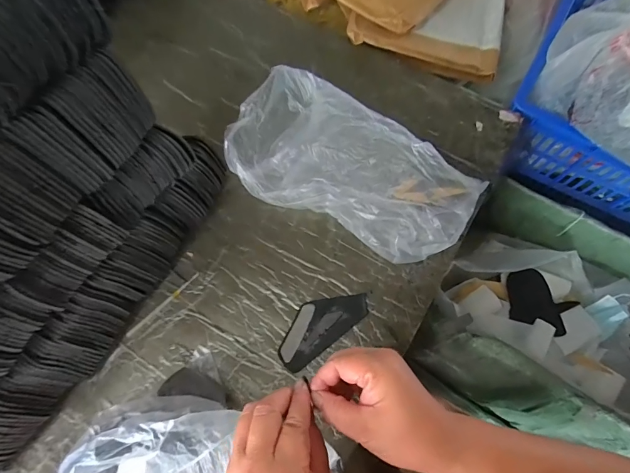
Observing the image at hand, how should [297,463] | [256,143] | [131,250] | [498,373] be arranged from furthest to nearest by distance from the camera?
1. [498,373]
2. [256,143]
3. [131,250]
4. [297,463]

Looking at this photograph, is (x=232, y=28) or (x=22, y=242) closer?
(x=22, y=242)

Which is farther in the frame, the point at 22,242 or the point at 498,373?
the point at 498,373

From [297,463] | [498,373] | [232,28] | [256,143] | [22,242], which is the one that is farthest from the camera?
[232,28]

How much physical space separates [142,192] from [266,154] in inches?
7.39

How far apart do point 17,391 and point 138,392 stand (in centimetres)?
12.7

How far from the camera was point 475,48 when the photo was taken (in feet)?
2.18

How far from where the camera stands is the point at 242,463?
0.25 meters

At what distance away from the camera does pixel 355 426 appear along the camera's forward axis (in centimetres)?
26.8

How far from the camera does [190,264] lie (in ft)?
1.81

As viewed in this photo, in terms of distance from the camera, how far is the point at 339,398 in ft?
0.93

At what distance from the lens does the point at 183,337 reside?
0.51 meters

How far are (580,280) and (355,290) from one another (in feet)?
1.56

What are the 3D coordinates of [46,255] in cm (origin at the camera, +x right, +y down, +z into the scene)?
(-27.6, 1.9, 37.7)

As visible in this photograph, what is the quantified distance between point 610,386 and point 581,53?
55.9 cm

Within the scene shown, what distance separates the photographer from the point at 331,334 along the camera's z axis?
1.629 ft

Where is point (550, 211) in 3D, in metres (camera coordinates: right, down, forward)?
(0.452, -0.049, 0.666)

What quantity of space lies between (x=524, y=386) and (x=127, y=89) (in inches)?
27.83

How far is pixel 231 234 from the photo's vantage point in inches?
22.27

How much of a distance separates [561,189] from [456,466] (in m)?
0.65

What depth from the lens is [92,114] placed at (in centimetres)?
35.1

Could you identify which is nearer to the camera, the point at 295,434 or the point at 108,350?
the point at 295,434

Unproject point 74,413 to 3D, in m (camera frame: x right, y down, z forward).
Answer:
(-0.319, 0.236, 0.486)
